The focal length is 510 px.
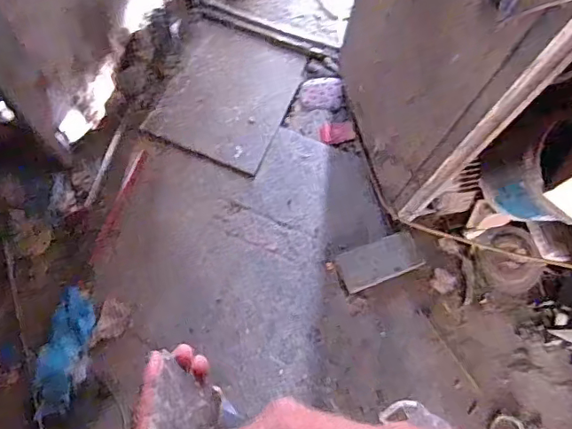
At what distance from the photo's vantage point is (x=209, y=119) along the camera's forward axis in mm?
1675

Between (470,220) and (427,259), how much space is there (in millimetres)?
165

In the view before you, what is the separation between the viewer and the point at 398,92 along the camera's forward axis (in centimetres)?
134.8

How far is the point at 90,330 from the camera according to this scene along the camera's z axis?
1.439 meters

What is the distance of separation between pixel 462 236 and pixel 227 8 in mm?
1108

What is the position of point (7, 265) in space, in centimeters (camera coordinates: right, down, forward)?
(-85.8, 15.7, 147.5)

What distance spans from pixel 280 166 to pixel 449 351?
2.464 feet

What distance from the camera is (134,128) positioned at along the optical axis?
5.361 feet

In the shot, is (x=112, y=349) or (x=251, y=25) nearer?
(x=112, y=349)

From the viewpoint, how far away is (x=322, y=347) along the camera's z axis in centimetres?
148.9

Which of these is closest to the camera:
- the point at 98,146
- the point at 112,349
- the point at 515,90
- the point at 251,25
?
the point at 515,90

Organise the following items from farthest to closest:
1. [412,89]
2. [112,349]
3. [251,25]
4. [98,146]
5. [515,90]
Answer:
[251,25], [98,146], [112,349], [412,89], [515,90]

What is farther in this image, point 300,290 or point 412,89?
point 300,290

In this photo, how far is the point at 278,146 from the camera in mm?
1682

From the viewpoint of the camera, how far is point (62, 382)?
1.399 m

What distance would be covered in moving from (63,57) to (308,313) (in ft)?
3.304

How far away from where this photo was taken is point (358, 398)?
4.791ft

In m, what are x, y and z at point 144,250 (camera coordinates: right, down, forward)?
(-0.449, 0.114, 1.567)

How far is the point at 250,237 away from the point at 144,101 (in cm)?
58.6

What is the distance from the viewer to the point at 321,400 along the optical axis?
1.432 meters

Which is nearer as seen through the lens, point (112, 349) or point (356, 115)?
point (112, 349)

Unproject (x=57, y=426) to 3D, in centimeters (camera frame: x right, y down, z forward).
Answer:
(-65.1, 60.5, 136.9)

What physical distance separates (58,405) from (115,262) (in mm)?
441
